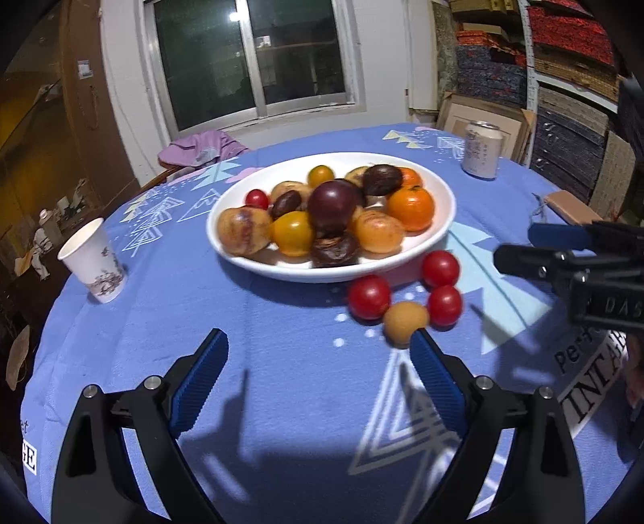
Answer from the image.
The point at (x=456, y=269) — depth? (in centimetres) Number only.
16.1

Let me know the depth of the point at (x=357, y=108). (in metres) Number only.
1.215

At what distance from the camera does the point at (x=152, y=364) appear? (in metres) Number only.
0.152

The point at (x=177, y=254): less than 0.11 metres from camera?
nope

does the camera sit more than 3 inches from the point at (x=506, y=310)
yep

